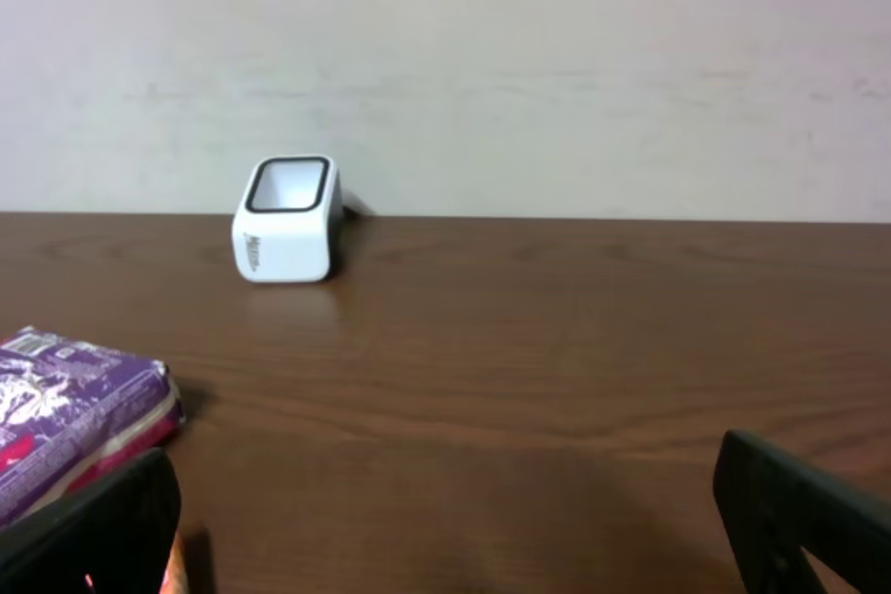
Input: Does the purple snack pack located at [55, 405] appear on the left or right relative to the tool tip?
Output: Left.
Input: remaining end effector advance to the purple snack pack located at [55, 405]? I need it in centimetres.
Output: 16 centimetres.
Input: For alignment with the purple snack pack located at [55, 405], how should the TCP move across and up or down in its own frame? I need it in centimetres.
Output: Left: 20 centimetres / down: 10 centimetres.
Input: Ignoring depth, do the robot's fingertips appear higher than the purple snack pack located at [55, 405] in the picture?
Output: No.
